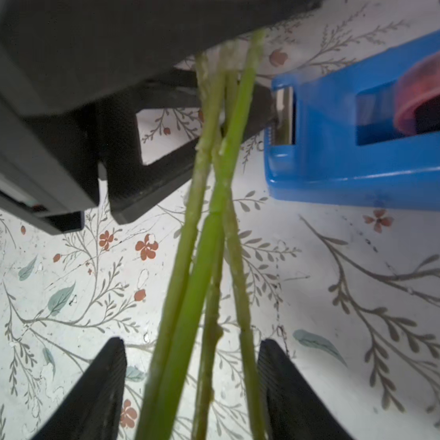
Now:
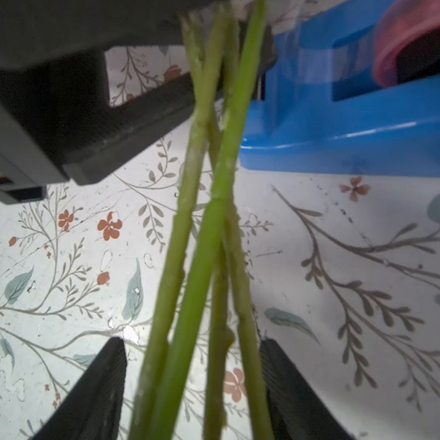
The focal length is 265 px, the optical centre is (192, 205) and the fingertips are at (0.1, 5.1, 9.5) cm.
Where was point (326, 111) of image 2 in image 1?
[350, 153]
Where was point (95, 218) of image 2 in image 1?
[133, 239]
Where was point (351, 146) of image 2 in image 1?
[374, 184]
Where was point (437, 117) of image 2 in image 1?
out of view
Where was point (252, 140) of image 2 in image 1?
[281, 175]
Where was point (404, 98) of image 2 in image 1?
[423, 146]
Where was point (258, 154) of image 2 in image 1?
[286, 187]
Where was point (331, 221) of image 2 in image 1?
[356, 250]
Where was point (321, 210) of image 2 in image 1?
[346, 239]
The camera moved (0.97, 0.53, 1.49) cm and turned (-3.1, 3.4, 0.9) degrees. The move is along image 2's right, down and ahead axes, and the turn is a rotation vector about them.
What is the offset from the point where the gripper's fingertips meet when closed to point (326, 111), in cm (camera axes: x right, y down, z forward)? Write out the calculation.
Match in image 1: (350, 153)
Lens distortion: small, but non-square pixels can throw off triangulation
Depth ≈ 9.8 cm
Right of the camera ≈ 4.9 cm
Down from the camera ≈ -3.2 cm
From the fingertips = (right, down, depth) − fingertips = (4.9, -3.2, 9.8) − (0.1, 5.1, 9.5) = (4.8, -8.3, 0.3) cm
Would closing now pinch that exact spot? no
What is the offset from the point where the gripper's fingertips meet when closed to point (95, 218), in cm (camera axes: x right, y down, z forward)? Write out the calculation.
Match in image 1: (133, 239)
Lens distortion: small
Corrected for the turn = (133, 239) rotated by (3.1, -3.4, -0.9) degrees = (117, 226)
Shift in x = 117 − 95 = 22 px
Pixels from centre = 117 − 192 = -75 px
Depth = (focal length × move right − pixels from centre × move ahead) ÷ shift = (265 × 0.97 − (-75) × 1.49) ÷ 22 = (257.05 − (-111.75)) ÷ 22 = 368.8 ÷ 22 = 16.8 cm
Right of the camera = (x − centre x) × depth ÷ focal length = (95 − 192) × 16.8 ÷ 265 = -6.1 cm
Down from the camera = (y − centre y) × depth ÷ focal length = (218 − 205) × 16.8 ÷ 265 = 0.8 cm
From the fingertips = (right, down, depth) − fingertips = (-6.1, 0.8, 16.8) − (0.1, 5.1, 9.5) = (-6.2, -4.3, 7.3) cm
Would closing now pinch that exact spot? no
